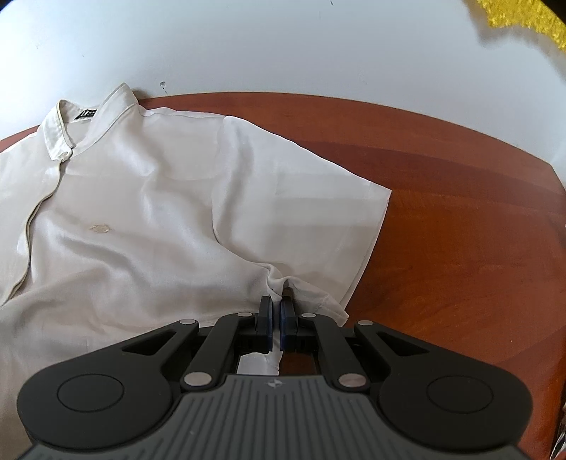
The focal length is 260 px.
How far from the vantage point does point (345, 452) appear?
34 millimetres

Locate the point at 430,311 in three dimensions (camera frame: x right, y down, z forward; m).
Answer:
(0.110, 0.051, 0.150)

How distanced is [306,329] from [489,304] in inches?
6.83

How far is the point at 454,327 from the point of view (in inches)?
5.61

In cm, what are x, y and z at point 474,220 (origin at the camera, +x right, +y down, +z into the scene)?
(19.3, -1.7, 19.1)

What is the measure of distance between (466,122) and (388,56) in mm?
176

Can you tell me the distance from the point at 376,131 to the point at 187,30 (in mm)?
278

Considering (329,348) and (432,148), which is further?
(432,148)

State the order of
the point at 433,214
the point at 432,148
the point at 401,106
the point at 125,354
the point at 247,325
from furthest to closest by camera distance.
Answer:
1. the point at 401,106
2. the point at 432,148
3. the point at 433,214
4. the point at 247,325
5. the point at 125,354

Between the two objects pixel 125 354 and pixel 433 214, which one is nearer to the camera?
pixel 125 354

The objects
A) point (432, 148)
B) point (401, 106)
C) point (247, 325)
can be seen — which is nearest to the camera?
point (247, 325)

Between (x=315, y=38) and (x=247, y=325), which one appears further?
(x=315, y=38)

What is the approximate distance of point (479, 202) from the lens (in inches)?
8.01

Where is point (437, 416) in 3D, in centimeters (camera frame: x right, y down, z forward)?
(3.6, 3.9, 3.8)

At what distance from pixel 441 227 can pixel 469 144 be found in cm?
18.6

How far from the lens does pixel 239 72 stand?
0.30 m

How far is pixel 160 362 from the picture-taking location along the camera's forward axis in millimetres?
61

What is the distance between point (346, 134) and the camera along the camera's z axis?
0.23m

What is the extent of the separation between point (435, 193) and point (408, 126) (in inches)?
3.98

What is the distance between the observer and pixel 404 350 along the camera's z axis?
7.2 centimetres

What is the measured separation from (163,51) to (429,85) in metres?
0.40

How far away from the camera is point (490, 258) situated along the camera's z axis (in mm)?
172

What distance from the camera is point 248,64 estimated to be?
0.29m
